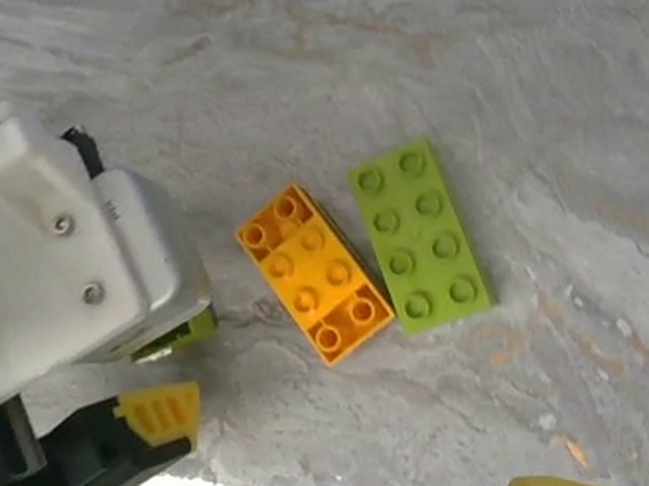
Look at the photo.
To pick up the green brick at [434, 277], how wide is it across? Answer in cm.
Best guess: 3.1 cm.

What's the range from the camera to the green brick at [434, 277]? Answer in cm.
Approximately 26.6 cm.

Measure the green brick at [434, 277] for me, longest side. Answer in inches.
Looks like 2.4 in.

